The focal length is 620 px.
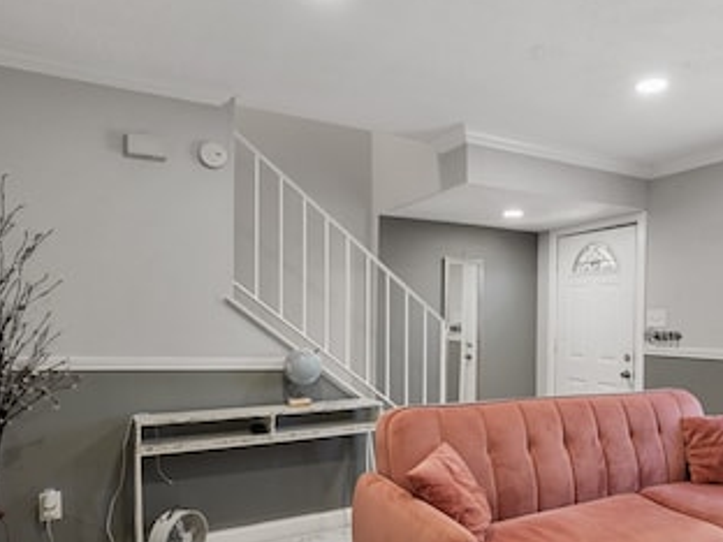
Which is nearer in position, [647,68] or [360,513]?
[360,513]

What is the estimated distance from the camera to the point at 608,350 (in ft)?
15.6

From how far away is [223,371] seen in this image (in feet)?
11.3

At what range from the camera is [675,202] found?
4220 mm

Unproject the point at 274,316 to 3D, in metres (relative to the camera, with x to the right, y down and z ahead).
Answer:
(-0.46, 0.28, 3.67)

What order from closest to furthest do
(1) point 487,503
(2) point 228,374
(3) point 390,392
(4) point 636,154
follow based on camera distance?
(1) point 487,503 → (2) point 228,374 → (4) point 636,154 → (3) point 390,392

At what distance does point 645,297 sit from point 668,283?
0.23 metres

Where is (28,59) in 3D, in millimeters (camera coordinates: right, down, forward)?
(-1449, -932, 3219)

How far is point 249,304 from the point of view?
371 cm

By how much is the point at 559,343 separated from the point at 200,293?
3.33 metres

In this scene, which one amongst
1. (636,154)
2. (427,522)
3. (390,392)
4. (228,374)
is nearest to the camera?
(427,522)

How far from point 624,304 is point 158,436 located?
342cm

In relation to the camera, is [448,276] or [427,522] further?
[448,276]

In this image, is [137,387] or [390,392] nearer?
[137,387]

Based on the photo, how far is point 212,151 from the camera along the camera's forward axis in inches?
138

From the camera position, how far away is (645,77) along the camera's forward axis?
294cm

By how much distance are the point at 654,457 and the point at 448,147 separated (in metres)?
2.31

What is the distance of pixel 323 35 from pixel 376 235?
2307mm

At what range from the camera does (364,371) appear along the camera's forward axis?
4.52 meters

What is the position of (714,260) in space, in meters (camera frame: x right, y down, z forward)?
(2.42, -0.08, 3.87)

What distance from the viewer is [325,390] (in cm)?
367

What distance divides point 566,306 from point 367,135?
225 centimetres

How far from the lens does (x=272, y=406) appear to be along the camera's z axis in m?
3.44
